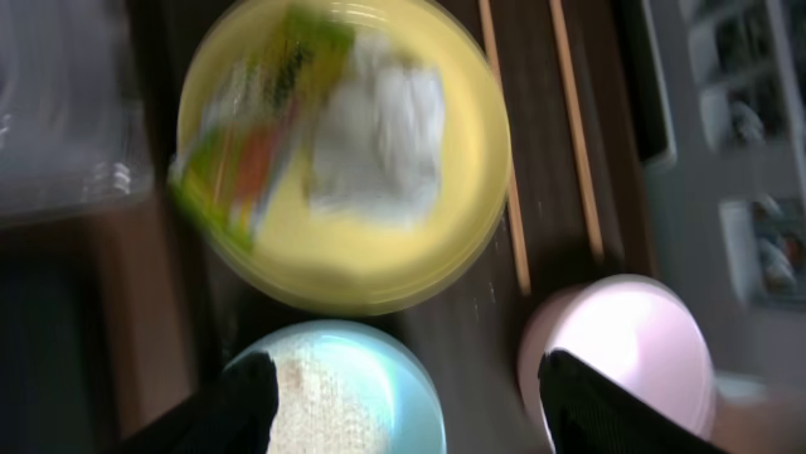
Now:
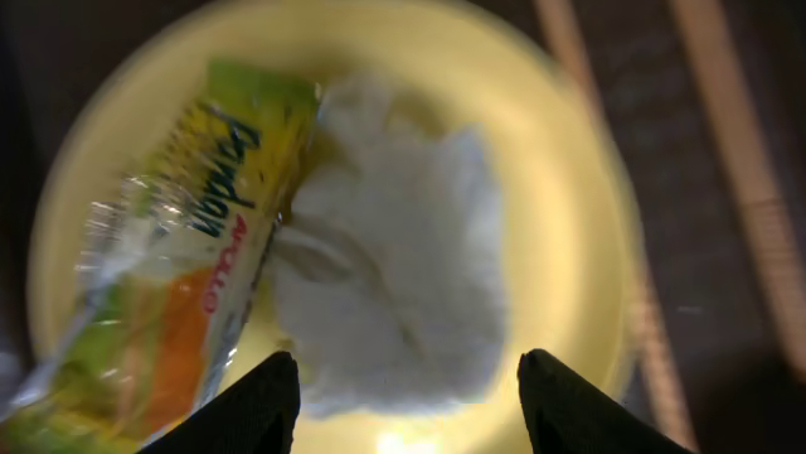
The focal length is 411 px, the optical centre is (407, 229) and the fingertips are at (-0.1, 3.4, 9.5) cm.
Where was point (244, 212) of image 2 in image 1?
[298, 97]
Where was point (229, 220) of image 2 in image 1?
[288, 100]
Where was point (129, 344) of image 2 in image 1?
[225, 163]
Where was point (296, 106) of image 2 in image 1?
[336, 44]
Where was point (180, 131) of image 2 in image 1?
[269, 46]
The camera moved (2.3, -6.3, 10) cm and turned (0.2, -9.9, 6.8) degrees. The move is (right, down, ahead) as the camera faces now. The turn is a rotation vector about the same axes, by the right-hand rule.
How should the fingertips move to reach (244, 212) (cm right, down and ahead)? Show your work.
Same point in image 1: (298, 97)
Lens distortion: small
Without the rotation = (298, 97) rotated by (-0.2, 9.9, -6.8) degrees = (357, 112)
Shift in x = 357 - 244 = 113 px
Pixels from centre = 357 - 407 = -50 px
Depth = (focal length * move right - pixels from centre * move ahead) / shift = (411 * 2.3 - (-50) * 10) / 113 = (945.3 - (-500)) / 113 = 1445.3 / 113 = 12.8 cm
Right of the camera = (x - centre x) * depth / focal length = (244 - 407) * 12.8 / 411 = -5.1 cm
Down from the camera = (y - centre y) * depth / focal length = (212 - 229) * 12.8 / 411 = -0.5 cm
From the fingertips = (right, down, depth) - fingertips = (-5.1, -0.5, 12.8) - (-0.1, 3.4, 9.5) = (-5.0, -3.9, 3.3) cm
Would closing now pinch that exact spot? no
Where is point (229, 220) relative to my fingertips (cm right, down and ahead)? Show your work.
Same point in image 1: (288, 100)
Lens distortion: small
Without the rotation = (288, 100) rotated by (-0.2, 9.9, -6.8) degrees = (348, 117)
Shift in x = 348 - 229 = 119 px
Pixels from centre = 348 - 407 = -59 px
Depth = (focal length * move right - pixels from centre * move ahead) / shift = (411 * 2.3 - (-59) * 10) / 119 = (945.3 - (-590)) / 119 = 1535.3 / 119 = 12.9 cm
Right of the camera = (x - centre x) * depth / focal length = (229 - 407) * 12.9 / 411 = -5.6 cm
Down from the camera = (y - centre y) * depth / focal length = (220 - 229) * 12.9 / 411 = -0.3 cm
From the fingertips = (right, down, depth) - fingertips = (-5.6, -0.3, 12.9) - (-0.1, 3.4, 9.5) = (-5.5, -3.7, 3.4) cm
Would closing now pinch that exact spot? no
